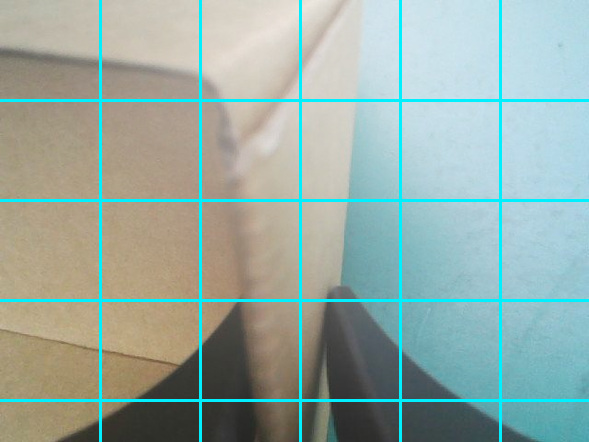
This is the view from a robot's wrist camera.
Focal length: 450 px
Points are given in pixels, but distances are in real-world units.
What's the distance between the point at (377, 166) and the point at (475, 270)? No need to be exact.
63 mm

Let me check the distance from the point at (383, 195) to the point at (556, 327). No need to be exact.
93 mm

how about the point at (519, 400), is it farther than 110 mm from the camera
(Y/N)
Y

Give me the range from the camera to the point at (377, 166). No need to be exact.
205 mm

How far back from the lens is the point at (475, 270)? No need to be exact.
202 mm

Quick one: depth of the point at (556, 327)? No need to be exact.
198 mm

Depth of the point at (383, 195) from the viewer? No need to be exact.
206 mm

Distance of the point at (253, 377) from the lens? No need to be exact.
77 mm

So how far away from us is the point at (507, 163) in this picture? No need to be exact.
196 mm

